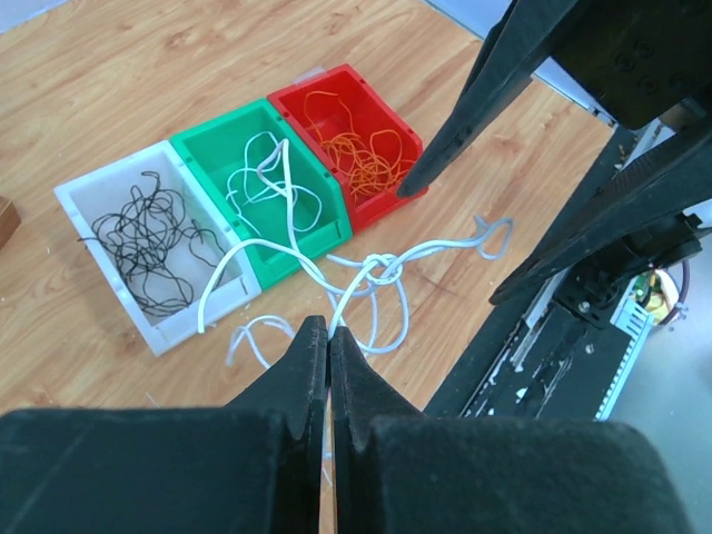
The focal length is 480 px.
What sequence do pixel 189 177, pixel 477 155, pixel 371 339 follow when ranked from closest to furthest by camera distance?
pixel 189 177, pixel 371 339, pixel 477 155

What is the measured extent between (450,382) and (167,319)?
0.301 meters

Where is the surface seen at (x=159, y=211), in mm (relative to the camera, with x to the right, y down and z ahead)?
(-216, -60, 515)

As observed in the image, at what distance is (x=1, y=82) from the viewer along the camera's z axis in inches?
22.14

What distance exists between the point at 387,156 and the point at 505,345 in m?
0.261

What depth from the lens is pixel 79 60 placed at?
60.1 cm

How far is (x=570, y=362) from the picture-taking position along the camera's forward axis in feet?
1.824

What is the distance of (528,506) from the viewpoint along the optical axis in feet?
0.103

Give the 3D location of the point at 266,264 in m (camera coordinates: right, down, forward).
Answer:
(-0.091, -0.003, 0.482)

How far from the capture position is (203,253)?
51.8 cm

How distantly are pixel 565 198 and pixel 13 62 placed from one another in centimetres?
74.0

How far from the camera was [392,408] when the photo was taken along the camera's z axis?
0.268 ft

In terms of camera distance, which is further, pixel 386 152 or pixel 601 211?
pixel 386 152

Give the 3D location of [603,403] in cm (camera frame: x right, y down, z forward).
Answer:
(27.4, 15.2, 54.3)

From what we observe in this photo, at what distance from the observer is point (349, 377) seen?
9.8cm

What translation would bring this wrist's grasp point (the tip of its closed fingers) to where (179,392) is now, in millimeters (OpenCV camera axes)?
(-164, 102, 309)

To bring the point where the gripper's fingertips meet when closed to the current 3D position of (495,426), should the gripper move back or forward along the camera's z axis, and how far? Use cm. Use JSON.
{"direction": "back", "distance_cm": 11.4}

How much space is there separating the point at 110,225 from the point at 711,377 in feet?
2.317

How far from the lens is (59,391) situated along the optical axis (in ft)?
1.425

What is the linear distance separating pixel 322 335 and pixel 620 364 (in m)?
0.551

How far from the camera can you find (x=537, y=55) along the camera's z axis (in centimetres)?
12.7

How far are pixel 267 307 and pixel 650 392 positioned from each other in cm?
44.7

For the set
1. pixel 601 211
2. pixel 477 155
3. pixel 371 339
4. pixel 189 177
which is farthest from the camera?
pixel 477 155

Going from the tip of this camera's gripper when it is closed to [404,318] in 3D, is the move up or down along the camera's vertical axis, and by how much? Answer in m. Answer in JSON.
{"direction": "down", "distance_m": 0.038}

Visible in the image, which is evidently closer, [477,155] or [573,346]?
[573,346]

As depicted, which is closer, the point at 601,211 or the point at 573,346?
the point at 601,211

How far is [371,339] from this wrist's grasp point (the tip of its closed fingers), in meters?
0.377
